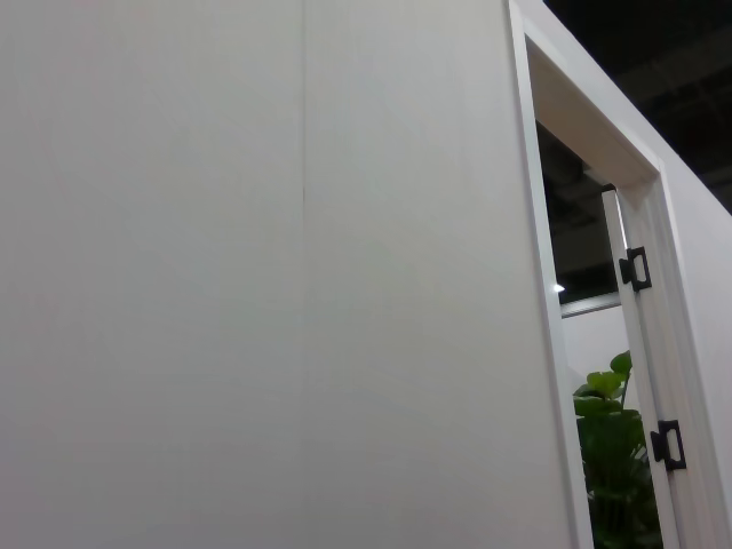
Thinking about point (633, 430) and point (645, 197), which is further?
point (633, 430)

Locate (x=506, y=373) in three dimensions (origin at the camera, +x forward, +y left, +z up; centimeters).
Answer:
(103.1, -19.7, -14.5)

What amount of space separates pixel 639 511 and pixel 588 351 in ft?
4.455

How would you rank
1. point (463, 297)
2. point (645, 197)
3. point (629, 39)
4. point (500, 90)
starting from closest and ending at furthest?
point (463, 297), point (500, 90), point (645, 197), point (629, 39)

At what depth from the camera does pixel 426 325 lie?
0.884 m

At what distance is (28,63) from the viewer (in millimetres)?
523

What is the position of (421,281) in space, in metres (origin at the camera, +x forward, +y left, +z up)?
(0.896, -0.062, -0.007)

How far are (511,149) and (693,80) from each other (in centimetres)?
451.3

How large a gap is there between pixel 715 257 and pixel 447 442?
171.6 centimetres

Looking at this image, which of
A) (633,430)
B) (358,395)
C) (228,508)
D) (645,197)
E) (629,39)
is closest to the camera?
(228,508)

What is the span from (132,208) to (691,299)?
1717 millimetres

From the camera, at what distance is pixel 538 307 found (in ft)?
3.812

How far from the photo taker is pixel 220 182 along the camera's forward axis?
65.4cm

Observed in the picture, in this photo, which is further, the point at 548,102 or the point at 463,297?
the point at 548,102

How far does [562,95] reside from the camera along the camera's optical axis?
149.5 cm

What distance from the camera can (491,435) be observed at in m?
0.960

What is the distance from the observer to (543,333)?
45.62 inches

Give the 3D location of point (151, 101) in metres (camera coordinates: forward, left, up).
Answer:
(0.609, 0.194, 0.153)

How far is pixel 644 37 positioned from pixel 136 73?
15.355ft

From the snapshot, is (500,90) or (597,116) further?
(597,116)

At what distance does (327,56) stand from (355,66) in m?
0.050

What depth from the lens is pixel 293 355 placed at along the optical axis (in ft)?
2.247

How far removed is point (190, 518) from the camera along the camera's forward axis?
555 mm
